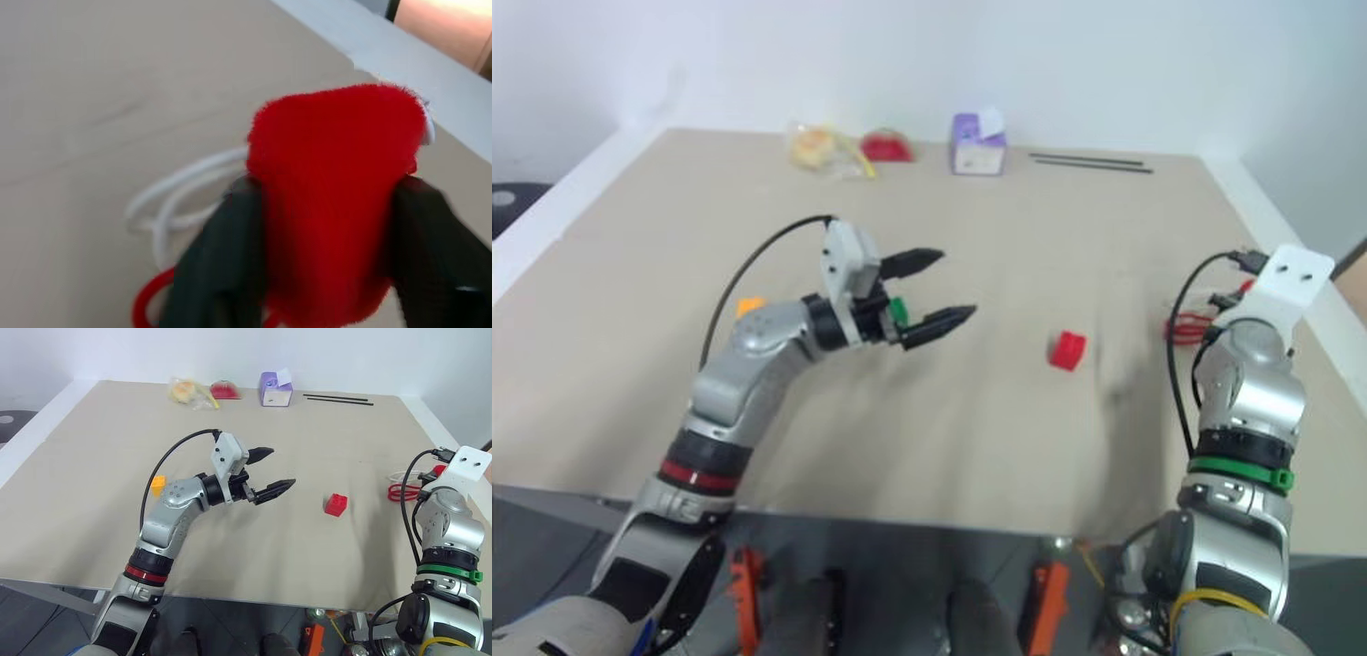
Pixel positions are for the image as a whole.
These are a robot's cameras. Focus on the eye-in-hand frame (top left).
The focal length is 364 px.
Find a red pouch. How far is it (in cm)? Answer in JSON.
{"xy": [331, 210], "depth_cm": 7.4}
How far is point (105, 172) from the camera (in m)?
0.178
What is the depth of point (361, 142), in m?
0.078
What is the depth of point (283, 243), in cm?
7.6
